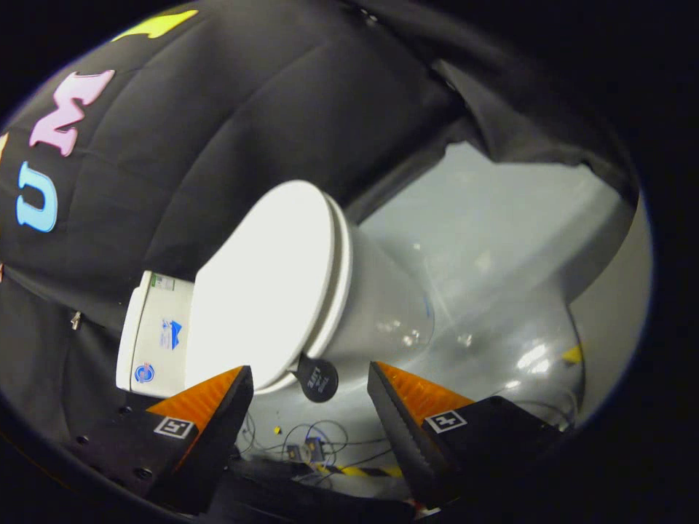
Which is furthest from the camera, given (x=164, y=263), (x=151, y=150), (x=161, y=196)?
(x=164, y=263)

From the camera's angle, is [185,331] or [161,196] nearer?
[185,331]

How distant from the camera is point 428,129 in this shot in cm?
62.6

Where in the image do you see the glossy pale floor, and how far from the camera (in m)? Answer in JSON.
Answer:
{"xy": [493, 239], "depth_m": 0.481}

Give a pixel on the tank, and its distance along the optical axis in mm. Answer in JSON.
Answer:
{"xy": [154, 338], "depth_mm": 375}

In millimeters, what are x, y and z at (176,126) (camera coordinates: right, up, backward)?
(-411, 411, -387)

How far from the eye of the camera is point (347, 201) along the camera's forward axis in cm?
78.9

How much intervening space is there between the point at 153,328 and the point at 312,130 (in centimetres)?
69.9

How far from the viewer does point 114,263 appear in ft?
2.010

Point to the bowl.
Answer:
[380, 306]

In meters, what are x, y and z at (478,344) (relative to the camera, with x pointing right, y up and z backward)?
(0.288, -0.197, -0.436)

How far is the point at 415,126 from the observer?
609 millimetres

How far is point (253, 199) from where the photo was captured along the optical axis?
0.664m

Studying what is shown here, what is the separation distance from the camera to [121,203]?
1.527ft

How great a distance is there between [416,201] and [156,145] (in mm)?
740

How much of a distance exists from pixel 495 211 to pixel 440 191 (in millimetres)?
171

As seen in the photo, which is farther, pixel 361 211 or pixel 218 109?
pixel 361 211

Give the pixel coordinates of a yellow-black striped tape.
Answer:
[358,471]

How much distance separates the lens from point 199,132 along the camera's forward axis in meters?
0.434

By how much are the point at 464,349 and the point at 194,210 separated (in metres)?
0.857

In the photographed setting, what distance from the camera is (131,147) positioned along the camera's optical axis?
35.7cm
